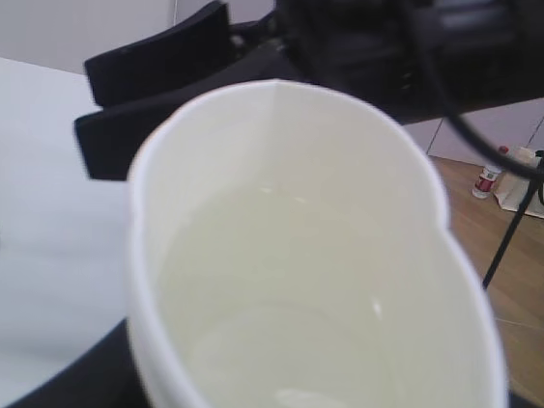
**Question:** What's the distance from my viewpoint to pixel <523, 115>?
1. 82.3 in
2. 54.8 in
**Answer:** 1. 82.3 in

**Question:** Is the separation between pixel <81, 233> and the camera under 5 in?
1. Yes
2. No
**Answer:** 2. No

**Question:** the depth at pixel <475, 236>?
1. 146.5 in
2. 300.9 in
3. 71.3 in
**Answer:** 3. 71.3 in

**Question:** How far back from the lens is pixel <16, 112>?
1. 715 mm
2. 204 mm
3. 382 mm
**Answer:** 3. 382 mm

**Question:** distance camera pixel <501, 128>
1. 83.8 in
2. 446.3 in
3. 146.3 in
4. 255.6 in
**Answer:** 1. 83.8 in

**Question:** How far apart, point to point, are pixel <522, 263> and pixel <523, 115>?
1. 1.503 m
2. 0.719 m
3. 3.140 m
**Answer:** 2. 0.719 m

